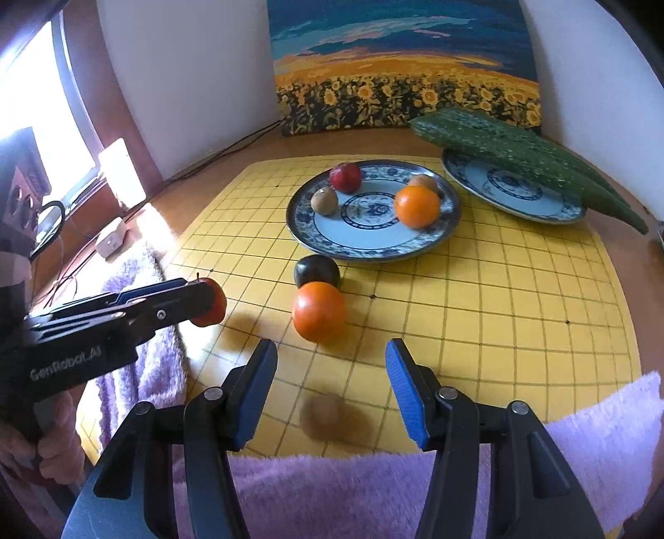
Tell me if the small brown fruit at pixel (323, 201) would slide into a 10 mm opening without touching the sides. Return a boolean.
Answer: false
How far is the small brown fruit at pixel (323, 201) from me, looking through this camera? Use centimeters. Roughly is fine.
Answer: 21
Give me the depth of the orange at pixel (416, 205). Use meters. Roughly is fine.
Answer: 0.17
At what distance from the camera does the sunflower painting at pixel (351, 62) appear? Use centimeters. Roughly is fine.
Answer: 32
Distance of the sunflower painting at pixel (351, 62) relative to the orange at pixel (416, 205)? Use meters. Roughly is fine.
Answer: 0.35
